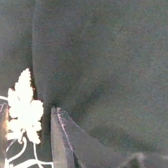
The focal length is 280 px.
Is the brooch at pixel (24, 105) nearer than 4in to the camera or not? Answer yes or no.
No.
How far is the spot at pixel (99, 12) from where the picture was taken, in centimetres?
15.2cm.
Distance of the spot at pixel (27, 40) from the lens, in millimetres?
162mm.
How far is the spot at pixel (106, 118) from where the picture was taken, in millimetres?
165mm.
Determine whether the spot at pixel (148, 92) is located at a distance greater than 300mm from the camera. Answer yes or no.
No.
